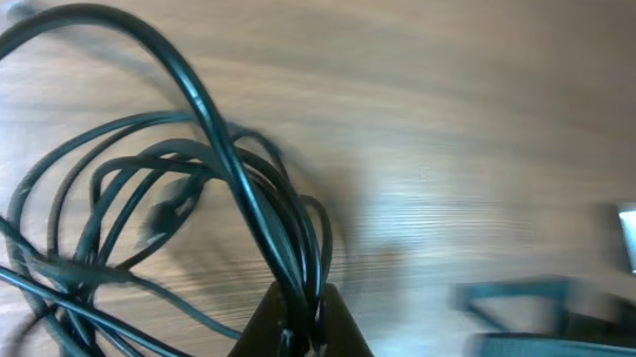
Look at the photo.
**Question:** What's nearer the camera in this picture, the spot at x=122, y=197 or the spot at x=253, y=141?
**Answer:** the spot at x=122, y=197

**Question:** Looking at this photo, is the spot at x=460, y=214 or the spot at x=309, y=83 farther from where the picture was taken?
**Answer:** the spot at x=460, y=214

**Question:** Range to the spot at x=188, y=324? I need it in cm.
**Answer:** approx. 24.6 cm

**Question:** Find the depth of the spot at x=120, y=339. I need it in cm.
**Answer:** approx. 22.6 cm

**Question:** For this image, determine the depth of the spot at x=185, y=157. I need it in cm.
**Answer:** approx. 24.8 cm

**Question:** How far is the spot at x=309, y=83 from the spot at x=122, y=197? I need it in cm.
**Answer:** approx. 15.7 cm

